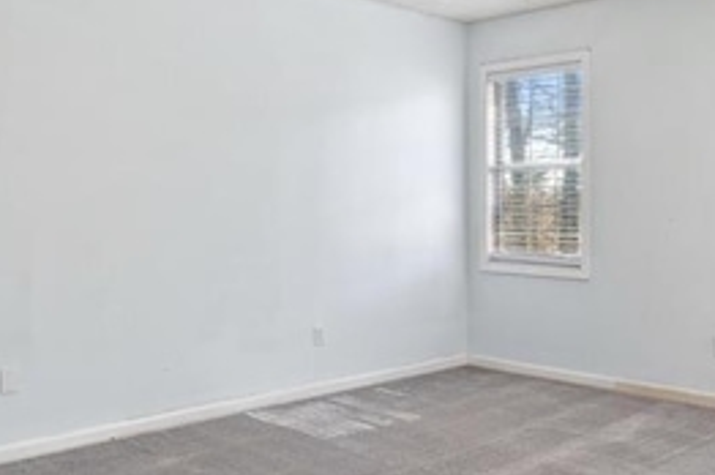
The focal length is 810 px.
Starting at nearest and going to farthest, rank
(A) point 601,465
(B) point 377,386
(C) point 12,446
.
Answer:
1. (A) point 601,465
2. (C) point 12,446
3. (B) point 377,386

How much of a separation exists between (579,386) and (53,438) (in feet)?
10.2

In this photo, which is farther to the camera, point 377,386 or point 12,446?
point 377,386

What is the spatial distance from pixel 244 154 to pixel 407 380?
1.93 metres

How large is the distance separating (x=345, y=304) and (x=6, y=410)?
204 cm

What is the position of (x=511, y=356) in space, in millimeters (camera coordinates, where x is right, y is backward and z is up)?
(1173, -5996, -888)

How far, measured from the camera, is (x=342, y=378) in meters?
5.63

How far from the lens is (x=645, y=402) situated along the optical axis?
4.87 metres

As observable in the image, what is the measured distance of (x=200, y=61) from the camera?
498 cm

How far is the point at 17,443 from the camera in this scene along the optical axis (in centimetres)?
443

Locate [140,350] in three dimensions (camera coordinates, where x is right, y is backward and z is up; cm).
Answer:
(-113, -482, -61)

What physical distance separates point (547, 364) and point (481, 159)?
1.66 metres

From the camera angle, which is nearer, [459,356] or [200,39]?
[200,39]

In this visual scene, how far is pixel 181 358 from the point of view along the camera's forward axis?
4.96 m

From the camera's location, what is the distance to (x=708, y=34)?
4.64 meters

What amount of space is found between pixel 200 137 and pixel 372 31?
1.51 metres

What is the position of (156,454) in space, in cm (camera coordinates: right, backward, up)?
(-94, -438, -107)

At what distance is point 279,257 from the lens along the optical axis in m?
5.34

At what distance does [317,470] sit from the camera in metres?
3.97

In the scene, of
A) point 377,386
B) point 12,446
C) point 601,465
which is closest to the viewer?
point 601,465

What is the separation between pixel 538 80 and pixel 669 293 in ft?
6.23

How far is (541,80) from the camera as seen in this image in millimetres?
5809

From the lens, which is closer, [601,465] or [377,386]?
[601,465]
